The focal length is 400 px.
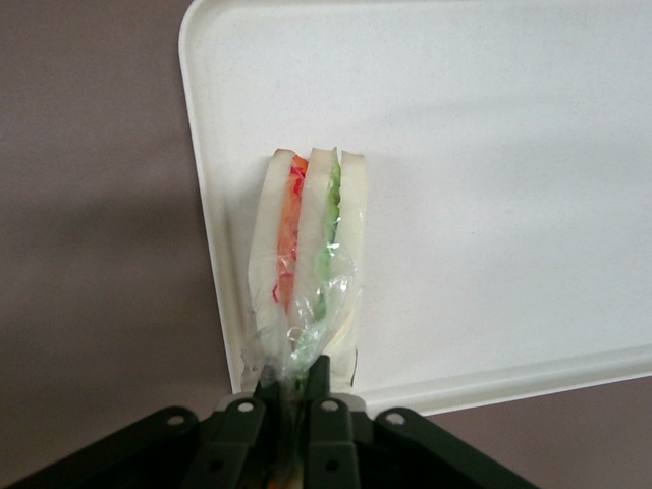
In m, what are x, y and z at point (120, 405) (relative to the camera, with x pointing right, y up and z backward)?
(-0.132, -0.099, -0.250)

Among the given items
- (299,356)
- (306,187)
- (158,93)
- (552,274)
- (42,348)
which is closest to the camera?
(299,356)

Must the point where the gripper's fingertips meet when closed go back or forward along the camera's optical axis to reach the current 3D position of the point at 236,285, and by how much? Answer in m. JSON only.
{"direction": "forward", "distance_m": 0.074}

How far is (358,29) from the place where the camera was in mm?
216

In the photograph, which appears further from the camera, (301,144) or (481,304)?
(481,304)

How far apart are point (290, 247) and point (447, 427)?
22.0 centimetres

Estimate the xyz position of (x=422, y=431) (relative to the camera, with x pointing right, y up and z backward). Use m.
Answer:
(0.025, -0.048, -0.105)

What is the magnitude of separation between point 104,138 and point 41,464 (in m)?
0.210

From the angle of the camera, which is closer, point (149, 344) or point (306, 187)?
point (306, 187)

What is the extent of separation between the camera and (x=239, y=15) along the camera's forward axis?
20.6 cm

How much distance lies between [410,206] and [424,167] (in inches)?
0.98

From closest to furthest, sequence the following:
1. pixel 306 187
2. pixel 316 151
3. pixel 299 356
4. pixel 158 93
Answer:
pixel 299 356 → pixel 306 187 → pixel 316 151 → pixel 158 93

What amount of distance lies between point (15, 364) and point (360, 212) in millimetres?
227

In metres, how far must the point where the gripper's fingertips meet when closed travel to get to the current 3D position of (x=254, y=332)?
0.035

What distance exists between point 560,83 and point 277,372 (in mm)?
239

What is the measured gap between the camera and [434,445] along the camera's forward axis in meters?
0.098

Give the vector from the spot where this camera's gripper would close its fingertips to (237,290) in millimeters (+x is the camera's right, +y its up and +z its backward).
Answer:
(-43, 28, -74)

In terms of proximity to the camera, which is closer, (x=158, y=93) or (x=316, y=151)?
(x=316, y=151)

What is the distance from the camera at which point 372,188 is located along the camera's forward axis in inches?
9.40

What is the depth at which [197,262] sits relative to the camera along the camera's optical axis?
235mm

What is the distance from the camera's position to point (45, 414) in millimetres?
244

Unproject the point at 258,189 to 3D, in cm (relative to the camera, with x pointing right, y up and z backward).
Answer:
(-4.1, 3.5, -22.8)

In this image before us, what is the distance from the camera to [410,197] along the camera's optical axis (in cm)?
24.4

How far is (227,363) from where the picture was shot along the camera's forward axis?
25.3 centimetres

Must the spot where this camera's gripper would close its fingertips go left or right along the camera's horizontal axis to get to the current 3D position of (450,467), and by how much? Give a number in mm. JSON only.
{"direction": "right", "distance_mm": 40}

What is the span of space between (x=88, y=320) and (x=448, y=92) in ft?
0.829

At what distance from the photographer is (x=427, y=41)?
0.732 feet
